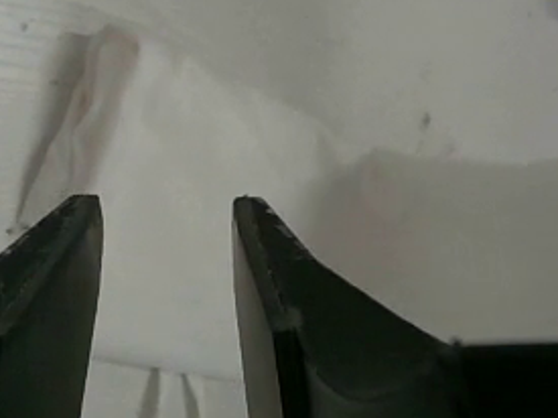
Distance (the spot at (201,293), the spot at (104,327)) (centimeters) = 5
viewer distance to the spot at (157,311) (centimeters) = 28
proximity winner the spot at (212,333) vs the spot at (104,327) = spot at (104,327)
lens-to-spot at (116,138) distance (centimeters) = 26
